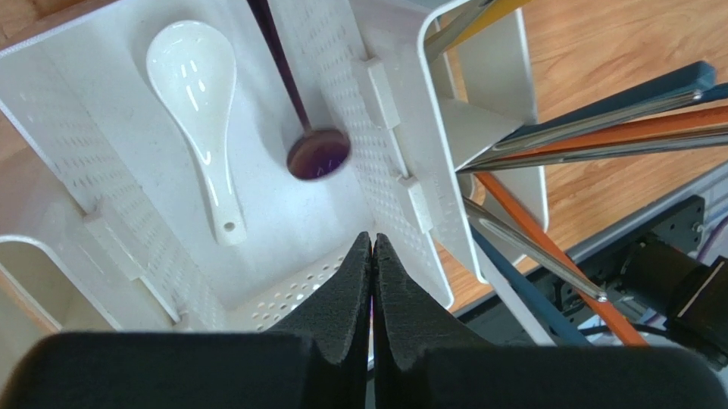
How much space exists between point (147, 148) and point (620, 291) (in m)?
0.46

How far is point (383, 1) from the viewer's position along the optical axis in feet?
0.58

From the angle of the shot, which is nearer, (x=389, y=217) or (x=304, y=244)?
(x=389, y=217)

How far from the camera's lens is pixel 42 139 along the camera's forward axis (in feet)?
0.54

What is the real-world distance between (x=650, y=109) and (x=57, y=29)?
0.18 metres

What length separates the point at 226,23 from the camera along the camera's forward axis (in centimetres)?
25.6

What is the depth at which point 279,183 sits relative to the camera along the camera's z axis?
1.013 feet

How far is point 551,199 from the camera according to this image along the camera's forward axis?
1.394ft

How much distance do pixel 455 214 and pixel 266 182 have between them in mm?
144

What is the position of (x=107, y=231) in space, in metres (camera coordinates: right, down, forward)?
(-0.091, 0.009, 0.176)

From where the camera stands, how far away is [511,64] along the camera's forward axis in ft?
0.62

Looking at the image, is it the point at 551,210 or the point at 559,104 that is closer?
the point at 559,104

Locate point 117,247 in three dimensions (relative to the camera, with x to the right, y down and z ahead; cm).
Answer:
(-8.9, 1.5, 17.9)

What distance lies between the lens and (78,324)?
0.21 m

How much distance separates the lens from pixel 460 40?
7.28 inches

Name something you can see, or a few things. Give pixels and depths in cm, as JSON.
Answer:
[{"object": "soup spoon", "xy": [196, 87], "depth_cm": 26.3}]

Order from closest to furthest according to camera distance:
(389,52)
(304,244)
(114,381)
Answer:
(114,381), (389,52), (304,244)

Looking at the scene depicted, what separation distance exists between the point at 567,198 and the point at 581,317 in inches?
5.57
